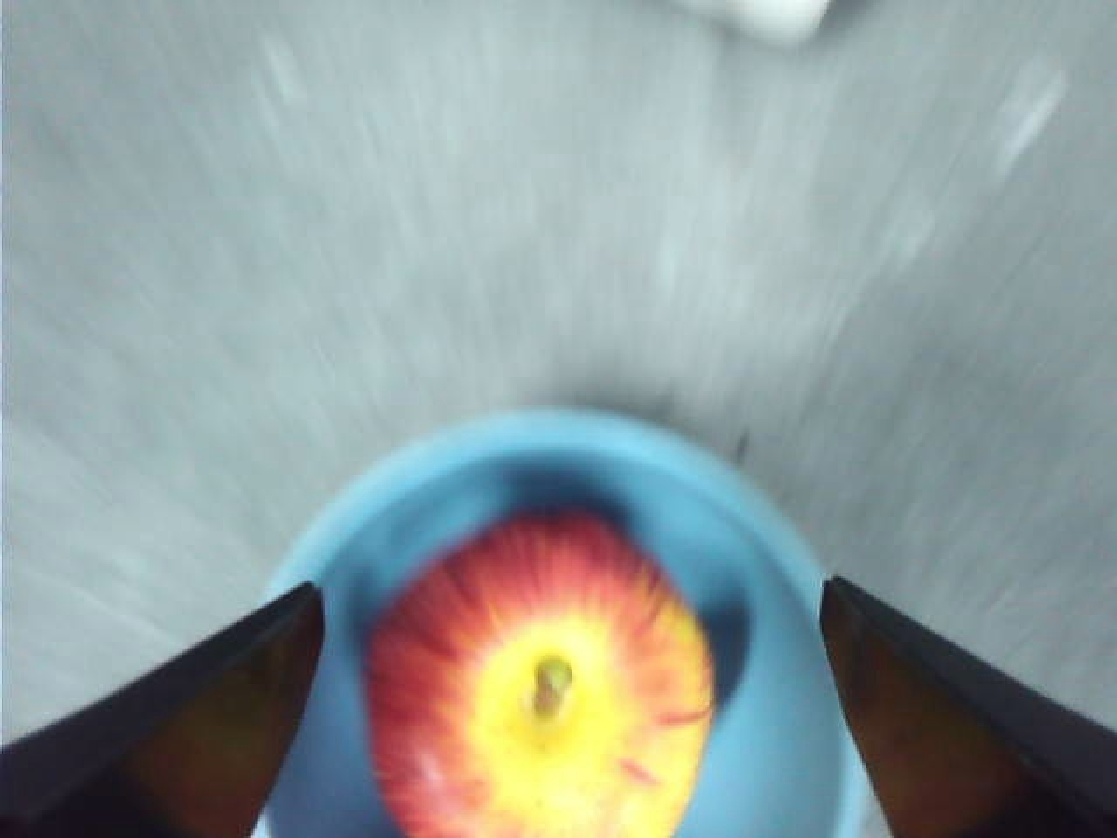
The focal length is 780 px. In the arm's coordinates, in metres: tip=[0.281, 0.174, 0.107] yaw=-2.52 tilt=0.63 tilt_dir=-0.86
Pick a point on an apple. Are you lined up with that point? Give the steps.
Apple: at (545, 700)
Spot straight below the gripper: (584, 608)
Offset right in the image ≈ -0.007 m
Offset up in the image ≈ -0.016 m
Image right, in the arm's axes = (cos(yaw), sin(yaw)) = (cos(-2.52), sin(-2.52)) = (-0.813, -0.582)
Image up, in the arm's axes = (-sin(yaw), cos(yaw)) = (0.582, -0.813)
Move = offset right × image right + offset up × image up = -0.007 × (-0.813, -0.582) + (-0.016) × (0.582, -0.813) = (-0.004, 0.017) m
Target = tip + move = (0.281, 0.174) + (-0.004, 0.017) = (0.277, 0.191) m
Distance to move = √((-0.004)² + 0.017²) = 0.017 m
Lined up (within 0.02 m)? 0.017 < 0.02, so yes
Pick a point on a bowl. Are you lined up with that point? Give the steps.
Bowl: at (768, 611)
Spot straight below the gripper: (584, 608)
Offset right in the image ≈ 0.039 m
Offset up in the image ≈ 0.000 m
Image right, in the arm's axes = (cos(yaw), sin(yaw)) = (cos(-2.52), sin(-2.52)) = (-0.813, -0.582)
Image up, in the arm's axes = (-sin(yaw), cos(yaw)) = (0.582, -0.813)
Move = offset right × image right + offset up × image up = 0.039 × (-0.813, -0.582) + 0.000 × (0.582, -0.813) = (-0.032, -0.023) m
Target = tip + move = (0.281, 0.174) + (-0.032, -0.023) = (0.249, 0.151) m
Distance to move = √((-0.032)² + (-0.023)²) = 0.039 m
Lined up (within 0.02 m)? 0.039 ≥ 0.02, so no
